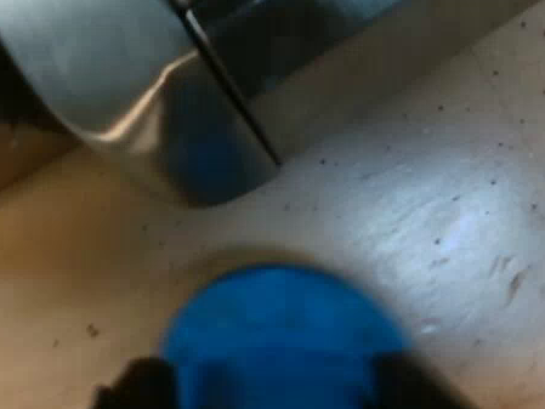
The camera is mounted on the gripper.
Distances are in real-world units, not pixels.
Euclidean distance pixel (540,371) to pixel (515,3): 0.077 metres
nearest to cam (pixel (515,3)|pixel (501,142)): pixel (515,3)
depth at pixel (540,371): 0.156 metres
pixel (126,233) range from camera: 0.155 metres
depth at pixel (111,97): 0.101 metres
